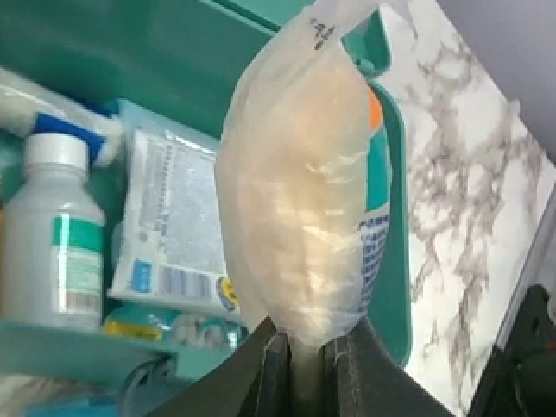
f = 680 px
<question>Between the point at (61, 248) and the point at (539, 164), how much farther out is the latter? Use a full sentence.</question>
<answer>Relative to the camera, the point at (539, 164) is deeper than the point at (61, 248) by 14.6in.</answer>
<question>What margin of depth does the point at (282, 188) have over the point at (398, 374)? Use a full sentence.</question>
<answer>The depth gap between the point at (398, 374) and the farther point at (282, 188) is 1.0in.</answer>
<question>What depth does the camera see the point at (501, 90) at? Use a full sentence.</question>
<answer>Seen from the camera, the point at (501, 90) lies at a depth of 28.7in.</answer>
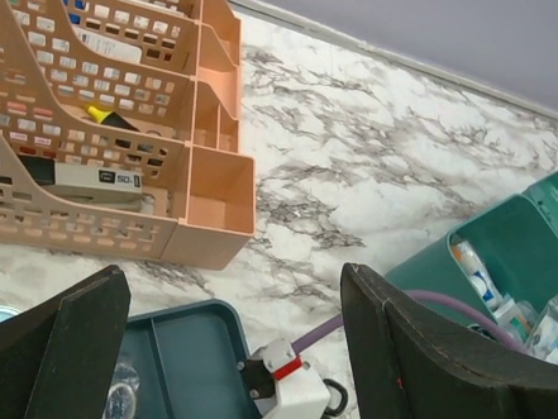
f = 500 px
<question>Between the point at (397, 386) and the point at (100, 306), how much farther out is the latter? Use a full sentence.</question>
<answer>Relative to the camera, the point at (100, 306) is deeper than the point at (397, 386) by 1.0in.</answer>
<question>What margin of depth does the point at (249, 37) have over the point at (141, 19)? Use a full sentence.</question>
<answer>The depth gap between the point at (141, 19) and the farther point at (249, 37) is 6.0in.</answer>
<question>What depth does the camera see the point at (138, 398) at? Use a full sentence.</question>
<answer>Seen from the camera, the point at (138, 398) lies at a depth of 16.4in.</answer>
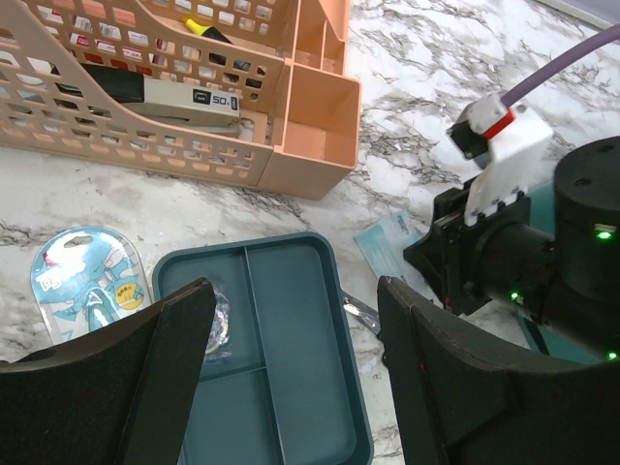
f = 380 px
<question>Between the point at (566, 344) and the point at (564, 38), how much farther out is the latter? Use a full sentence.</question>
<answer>Relative to the camera, the point at (564, 38) is deeper than the point at (566, 344) by 7.5in.</answer>
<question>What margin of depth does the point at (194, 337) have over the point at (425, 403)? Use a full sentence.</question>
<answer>The depth gap between the point at (425, 403) and the farther point at (194, 337) is 1.3in.</answer>
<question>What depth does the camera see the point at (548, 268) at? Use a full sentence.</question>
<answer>Seen from the camera, the point at (548, 268) lies at a depth of 8.9in.</answer>
